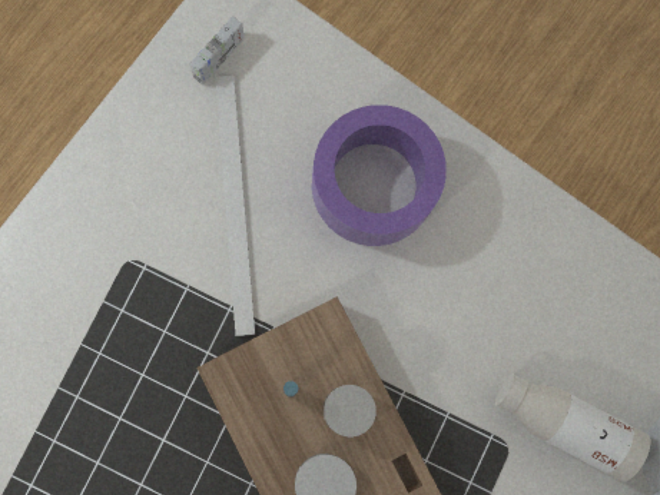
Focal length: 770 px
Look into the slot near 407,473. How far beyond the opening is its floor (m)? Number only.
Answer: 0.024
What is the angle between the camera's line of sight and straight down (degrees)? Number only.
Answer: 12
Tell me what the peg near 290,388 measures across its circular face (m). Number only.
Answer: 0.011
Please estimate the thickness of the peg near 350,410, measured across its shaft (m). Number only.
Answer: 0.041
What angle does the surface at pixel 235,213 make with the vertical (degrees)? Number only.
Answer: 90
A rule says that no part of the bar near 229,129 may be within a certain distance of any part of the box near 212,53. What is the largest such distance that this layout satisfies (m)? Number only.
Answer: 0.005
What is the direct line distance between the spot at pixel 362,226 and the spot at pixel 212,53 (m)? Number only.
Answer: 0.204
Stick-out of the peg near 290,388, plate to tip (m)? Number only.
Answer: 0.058
